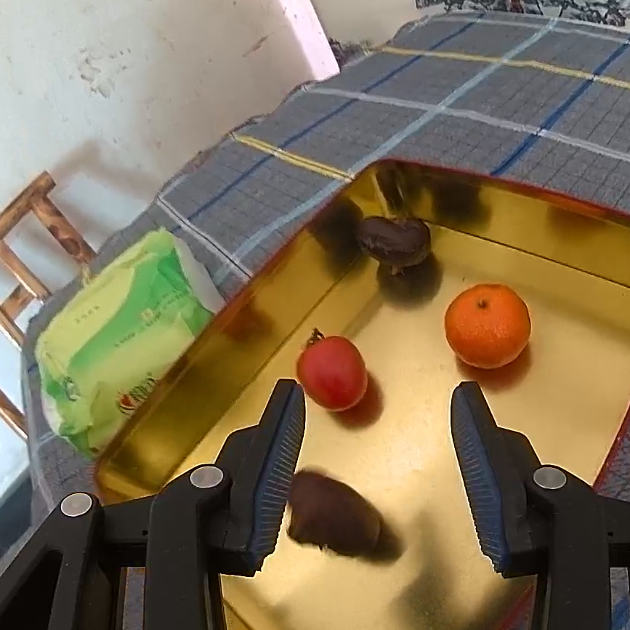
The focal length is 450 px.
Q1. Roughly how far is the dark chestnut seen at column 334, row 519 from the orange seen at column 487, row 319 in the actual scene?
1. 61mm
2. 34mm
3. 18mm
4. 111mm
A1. 4. 111mm

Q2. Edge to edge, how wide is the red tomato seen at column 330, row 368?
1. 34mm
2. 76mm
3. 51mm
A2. 1. 34mm

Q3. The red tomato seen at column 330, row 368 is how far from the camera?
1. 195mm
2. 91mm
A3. 1. 195mm

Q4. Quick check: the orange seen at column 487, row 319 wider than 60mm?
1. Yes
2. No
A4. 2. No

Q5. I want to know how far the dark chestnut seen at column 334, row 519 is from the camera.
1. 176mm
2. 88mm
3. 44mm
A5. 1. 176mm

